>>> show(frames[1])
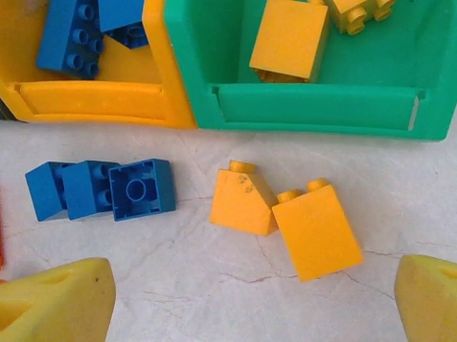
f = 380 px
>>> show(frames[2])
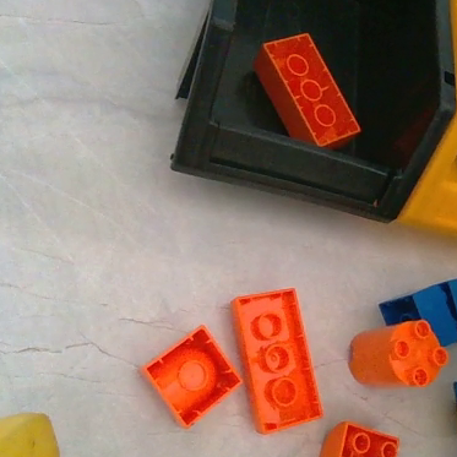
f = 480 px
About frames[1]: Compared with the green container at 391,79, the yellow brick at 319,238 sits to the left in the photo.
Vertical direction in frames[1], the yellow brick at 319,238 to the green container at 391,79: up.
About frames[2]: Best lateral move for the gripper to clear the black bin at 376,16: left.
